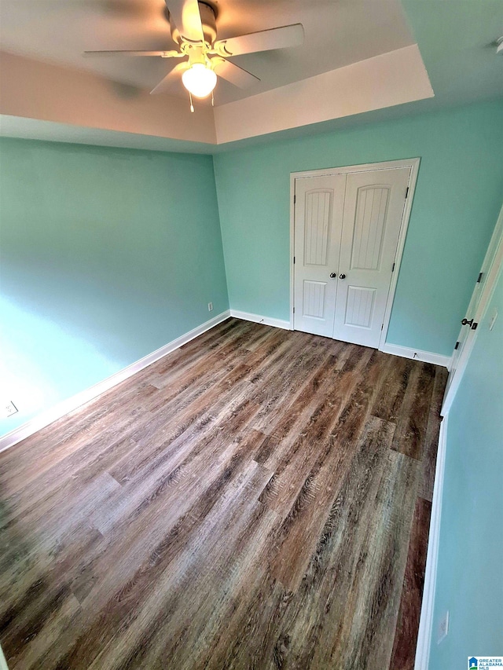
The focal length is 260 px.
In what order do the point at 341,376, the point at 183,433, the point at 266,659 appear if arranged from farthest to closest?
the point at 341,376, the point at 183,433, the point at 266,659

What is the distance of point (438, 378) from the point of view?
2631mm

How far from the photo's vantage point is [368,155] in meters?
2.51

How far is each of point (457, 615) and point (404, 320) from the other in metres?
2.49

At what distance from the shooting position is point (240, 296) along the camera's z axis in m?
4.12

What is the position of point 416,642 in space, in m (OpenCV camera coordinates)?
(0.71, 1.33, 1.14)

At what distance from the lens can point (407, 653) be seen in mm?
1113

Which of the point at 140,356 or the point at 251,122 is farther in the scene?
the point at 140,356

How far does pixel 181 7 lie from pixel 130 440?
2.61 meters

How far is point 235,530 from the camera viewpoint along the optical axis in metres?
1.56

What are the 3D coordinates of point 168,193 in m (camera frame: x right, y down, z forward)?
(-0.95, -1.62, 3.01)

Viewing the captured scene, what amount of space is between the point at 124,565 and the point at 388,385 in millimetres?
2480

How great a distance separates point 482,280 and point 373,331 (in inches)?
44.6

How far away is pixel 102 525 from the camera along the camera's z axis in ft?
5.39

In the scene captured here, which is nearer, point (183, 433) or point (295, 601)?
point (295, 601)

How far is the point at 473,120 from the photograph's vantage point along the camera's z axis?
2.05 metres

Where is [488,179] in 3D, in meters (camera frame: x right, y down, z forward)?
(1.92, -1.26, 2.13)

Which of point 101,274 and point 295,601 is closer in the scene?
point 295,601

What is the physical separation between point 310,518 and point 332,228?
8.95ft

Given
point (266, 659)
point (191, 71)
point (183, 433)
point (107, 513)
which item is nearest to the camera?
point (266, 659)

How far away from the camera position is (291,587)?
1312mm

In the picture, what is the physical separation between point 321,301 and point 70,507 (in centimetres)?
309

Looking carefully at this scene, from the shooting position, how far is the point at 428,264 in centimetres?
257
